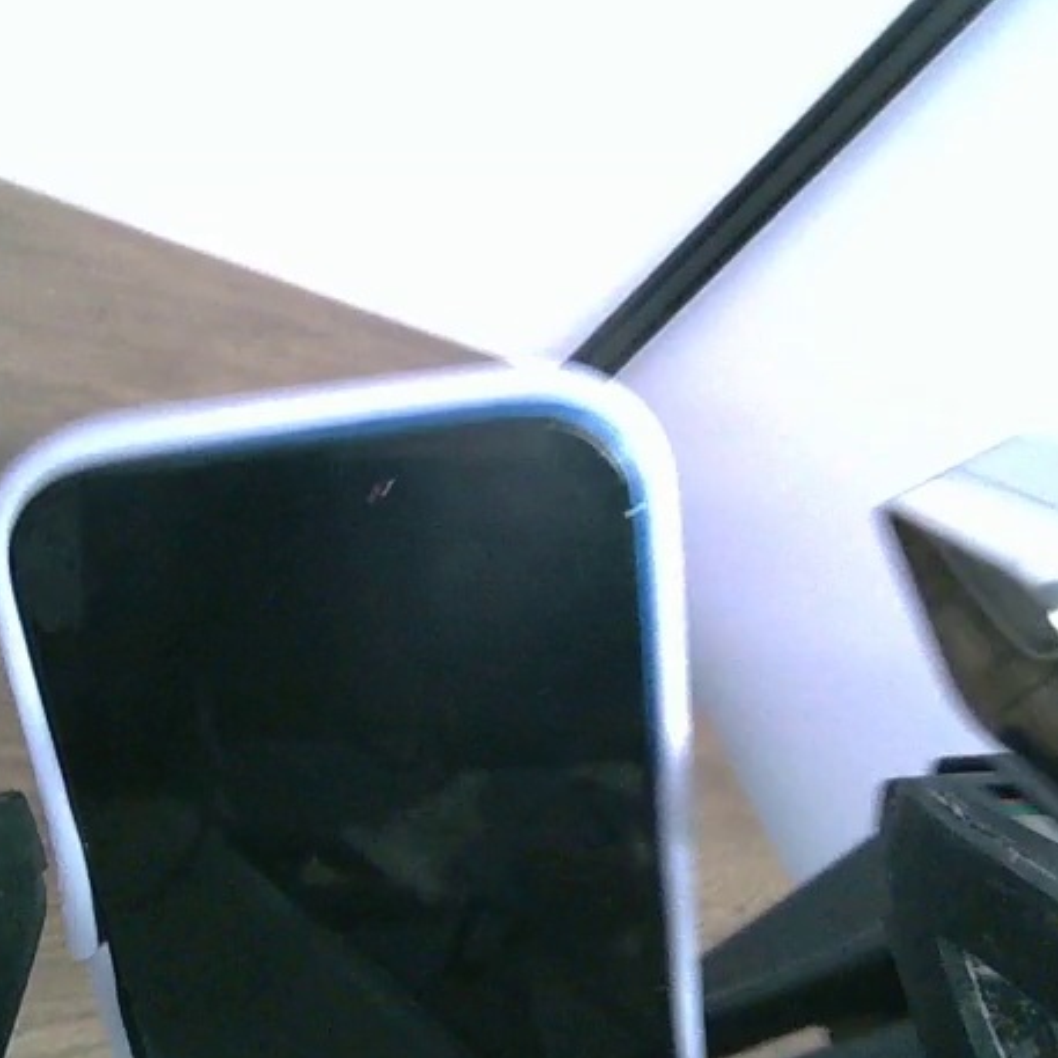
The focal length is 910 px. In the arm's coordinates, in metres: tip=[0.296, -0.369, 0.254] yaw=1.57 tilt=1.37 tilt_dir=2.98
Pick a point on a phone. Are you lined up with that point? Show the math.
Phone: at (343, 642)
Spot straight below the gripper: (303, 954)
Offset right in the image ≈ -0.018 m (measured in the arm's xy plane; from this camera angle, the point appears right of the landing spot)
Offset up in the image ≈ 0.017 m
Image right, in the arm's axes = (cos(yaw), sin(yaw)) = (cos(1.57), sin(1.57)) = (0.001, 1.000)
Image up, in the arm's axes = (-sin(yaw), cos(yaw)) = (-1.000, 0.001)
Move = offset right · image right + offset up · image up = -0.018 · (0.001, 1.000) + 0.017 · (-1.000, 0.001) = (-0.017, -0.018) m
New position = tip + move = (0.296, -0.369) + (-0.017, -0.018) = (0.279, -0.387) m
Distance to move = √((-0.017)² + (-0.018)²) = 0.025 m
Lined up (within 0.02 m)? 0.025 ≥ 0.02, so no
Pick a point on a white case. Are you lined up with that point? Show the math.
White case: at (586, 399)
Spot straight below the gripper: (303, 954)
Offset right in the image ≈ -0.013 m (measured in the arm's xy plane; from this camera angle, the point appears right of the landing spot)
Offset up in the image ≈ 0.026 m
Image right, in the arm's axes = (cos(yaw), sin(yaw)) = (cos(1.57), sin(1.57)) = (0.001, 1.000)
Image up, in the arm's axes = (-sin(yaw), cos(yaw)) = (-1.000, 0.001)
Move = offset right · image right + offset up · image up = -0.013 · (0.001, 1.000) + 0.026 · (-1.000, 0.001) = (-0.026, -0.013) m
New position = tip + move = (0.296, -0.369) + (-0.026, -0.013) = (0.270, -0.382) m
Distance to move = √((-0.026)² + (-0.013)²) = 0.029 m
Lined up (within 0.02 m)? 0.029 ≥ 0.02, so no
